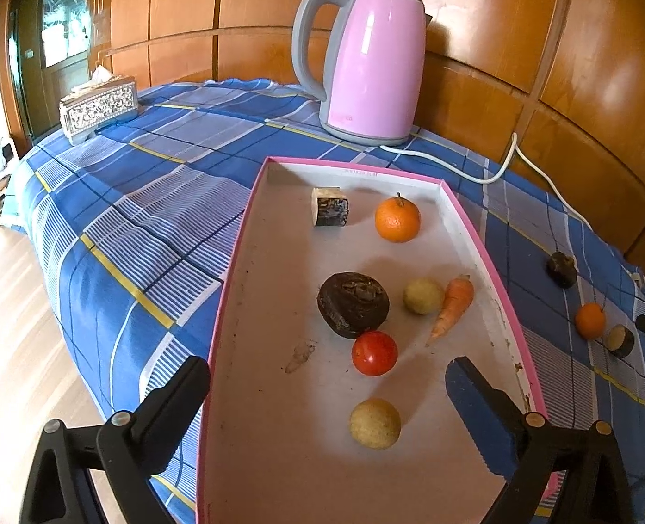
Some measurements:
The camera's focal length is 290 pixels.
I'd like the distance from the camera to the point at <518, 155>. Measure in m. 0.413 metres.
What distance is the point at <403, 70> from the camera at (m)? 0.307 metres.
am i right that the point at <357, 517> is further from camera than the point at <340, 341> Nope.
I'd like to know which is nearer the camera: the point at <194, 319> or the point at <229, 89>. The point at <194, 319>.
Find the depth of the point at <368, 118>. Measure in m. 0.354 metres.
